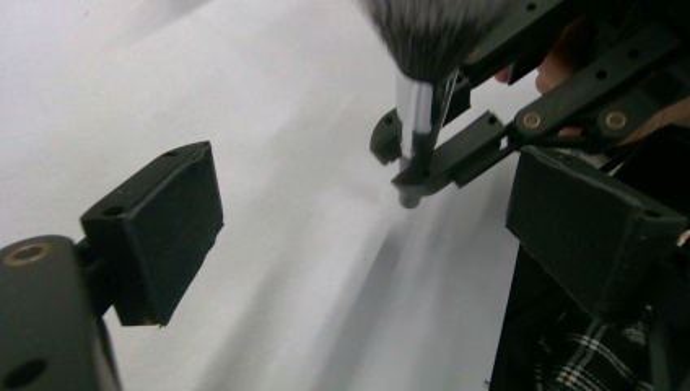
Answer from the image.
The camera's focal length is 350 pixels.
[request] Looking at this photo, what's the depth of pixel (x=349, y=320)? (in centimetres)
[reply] 17.5
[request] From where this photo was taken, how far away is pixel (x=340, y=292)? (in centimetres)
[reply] 18.0
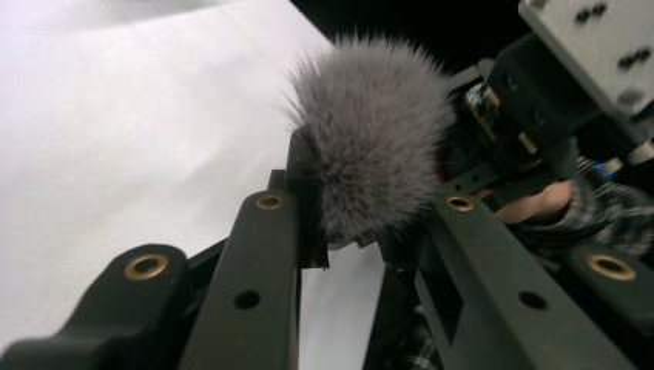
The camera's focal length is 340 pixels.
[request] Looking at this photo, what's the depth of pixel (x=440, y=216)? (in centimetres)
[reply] 7.5
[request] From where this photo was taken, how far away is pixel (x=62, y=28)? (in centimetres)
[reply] 20.7
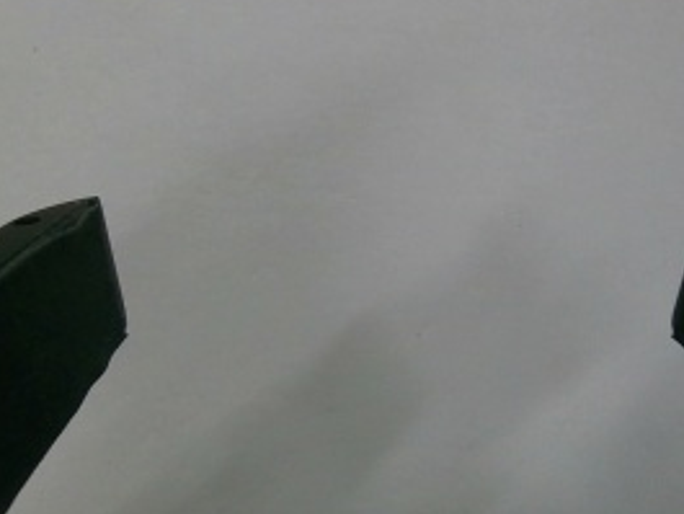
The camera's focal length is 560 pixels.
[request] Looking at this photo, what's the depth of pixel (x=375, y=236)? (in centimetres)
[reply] 16.1
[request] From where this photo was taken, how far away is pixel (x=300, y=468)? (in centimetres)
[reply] 13.7
